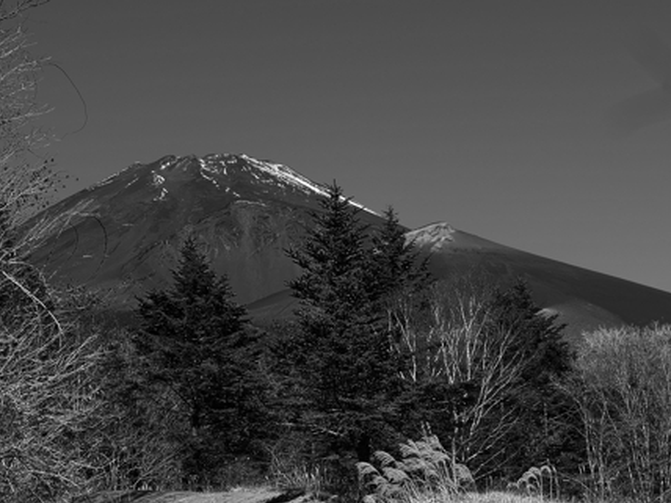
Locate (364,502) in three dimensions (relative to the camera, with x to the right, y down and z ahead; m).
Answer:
(0.33, 3.17, 14.03)

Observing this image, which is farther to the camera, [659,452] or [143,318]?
[143,318]

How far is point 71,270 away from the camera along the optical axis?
1054cm

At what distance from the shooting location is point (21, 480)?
269 inches

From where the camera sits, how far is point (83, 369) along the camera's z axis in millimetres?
8433

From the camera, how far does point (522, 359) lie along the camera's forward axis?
39.3 metres

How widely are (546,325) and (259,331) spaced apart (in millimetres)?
15338

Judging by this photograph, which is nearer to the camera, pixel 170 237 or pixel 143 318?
pixel 143 318

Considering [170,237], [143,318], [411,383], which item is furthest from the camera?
[170,237]

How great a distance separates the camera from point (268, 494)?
20.1 metres

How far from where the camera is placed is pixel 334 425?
20.0 meters

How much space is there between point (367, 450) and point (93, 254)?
11.7 m

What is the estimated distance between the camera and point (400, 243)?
35.3 metres

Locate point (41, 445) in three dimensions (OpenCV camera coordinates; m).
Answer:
(-1.94, 1.28, 6.98)

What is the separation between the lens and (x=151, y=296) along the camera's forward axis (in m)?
32.0

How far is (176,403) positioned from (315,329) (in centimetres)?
820

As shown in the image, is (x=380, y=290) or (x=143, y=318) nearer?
(x=380, y=290)

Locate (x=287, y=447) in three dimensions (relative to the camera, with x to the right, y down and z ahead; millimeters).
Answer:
(-1152, 4496, 25143)

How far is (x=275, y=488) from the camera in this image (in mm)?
21141

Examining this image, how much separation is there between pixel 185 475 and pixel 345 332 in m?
10.2

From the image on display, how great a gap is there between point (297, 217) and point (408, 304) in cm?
593

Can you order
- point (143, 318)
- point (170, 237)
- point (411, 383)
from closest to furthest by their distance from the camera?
point (411, 383)
point (143, 318)
point (170, 237)

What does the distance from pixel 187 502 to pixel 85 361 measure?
1293 centimetres
